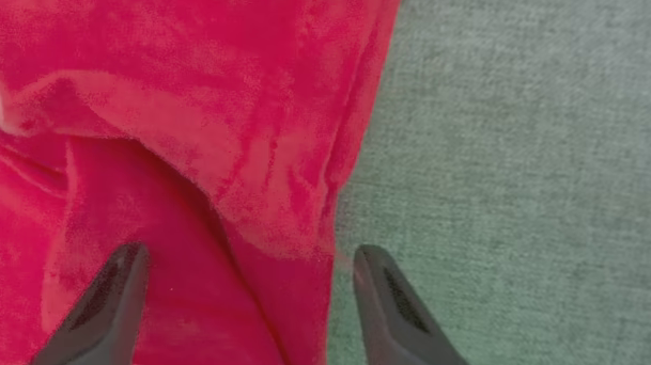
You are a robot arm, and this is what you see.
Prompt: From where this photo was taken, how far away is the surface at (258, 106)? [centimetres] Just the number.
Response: 9.8

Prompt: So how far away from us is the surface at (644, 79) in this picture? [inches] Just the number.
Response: 4.6

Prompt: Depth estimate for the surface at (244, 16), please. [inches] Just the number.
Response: 3.9

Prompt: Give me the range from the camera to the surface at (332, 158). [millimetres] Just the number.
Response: 104

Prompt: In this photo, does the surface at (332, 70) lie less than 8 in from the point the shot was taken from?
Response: yes

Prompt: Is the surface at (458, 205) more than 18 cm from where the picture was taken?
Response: no

